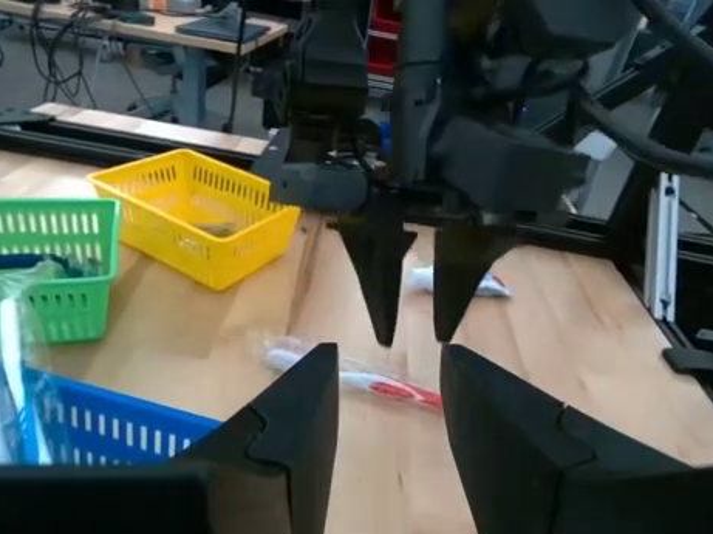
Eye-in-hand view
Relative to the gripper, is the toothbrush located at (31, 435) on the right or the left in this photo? left
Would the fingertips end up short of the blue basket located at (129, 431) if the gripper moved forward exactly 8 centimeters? yes
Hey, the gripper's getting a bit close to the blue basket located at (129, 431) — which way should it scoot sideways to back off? right
